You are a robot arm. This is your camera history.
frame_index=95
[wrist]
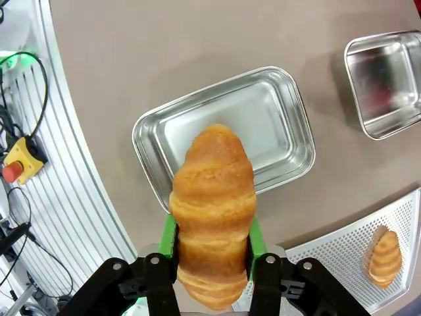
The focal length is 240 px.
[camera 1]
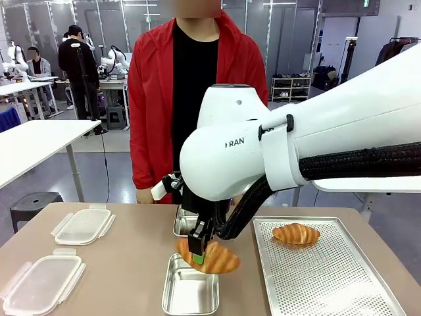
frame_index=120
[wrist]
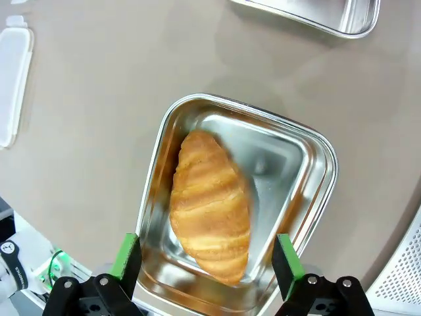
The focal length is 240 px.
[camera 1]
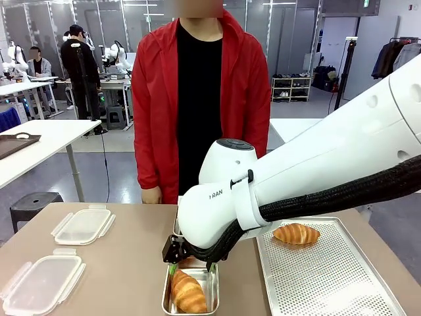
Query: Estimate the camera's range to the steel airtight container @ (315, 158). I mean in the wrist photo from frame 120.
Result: 7in
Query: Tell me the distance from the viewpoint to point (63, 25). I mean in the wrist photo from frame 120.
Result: 9in
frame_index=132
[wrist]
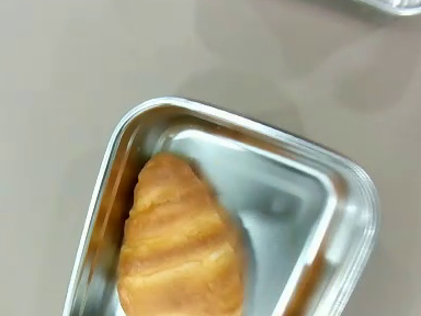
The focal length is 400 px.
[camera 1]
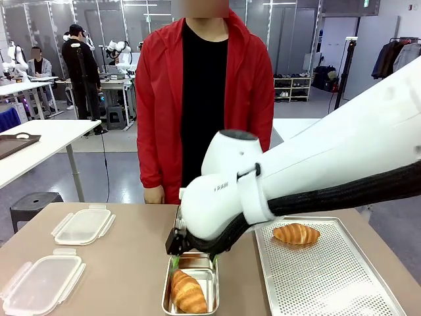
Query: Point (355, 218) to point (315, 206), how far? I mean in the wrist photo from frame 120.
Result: 3in
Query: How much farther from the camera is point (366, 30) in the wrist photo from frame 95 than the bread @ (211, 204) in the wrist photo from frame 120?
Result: 3in
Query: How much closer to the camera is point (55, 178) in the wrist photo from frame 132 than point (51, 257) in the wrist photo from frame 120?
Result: 9in
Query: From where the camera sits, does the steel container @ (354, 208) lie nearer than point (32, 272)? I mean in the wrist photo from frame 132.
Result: yes
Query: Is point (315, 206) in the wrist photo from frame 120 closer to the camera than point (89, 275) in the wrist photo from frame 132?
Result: yes
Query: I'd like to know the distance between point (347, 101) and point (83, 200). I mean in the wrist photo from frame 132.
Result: 7in
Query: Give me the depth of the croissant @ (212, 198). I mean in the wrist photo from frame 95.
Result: 4in
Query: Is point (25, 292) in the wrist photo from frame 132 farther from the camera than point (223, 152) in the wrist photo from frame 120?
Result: yes
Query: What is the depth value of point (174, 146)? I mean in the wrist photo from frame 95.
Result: 12in
